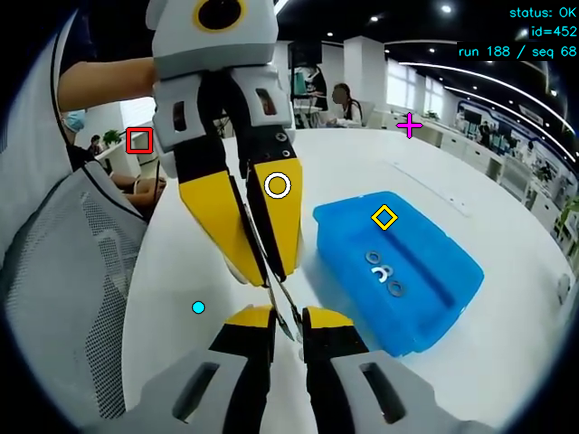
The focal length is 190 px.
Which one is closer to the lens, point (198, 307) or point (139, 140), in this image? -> Point (198, 307).
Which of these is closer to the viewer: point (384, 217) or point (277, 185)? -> Point (277, 185).
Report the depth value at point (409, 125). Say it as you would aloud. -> Ninety-one inches.
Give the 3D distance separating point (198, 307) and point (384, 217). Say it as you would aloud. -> Ten inches.
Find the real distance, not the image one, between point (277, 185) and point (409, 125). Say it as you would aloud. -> One hundred twenty-nine inches.
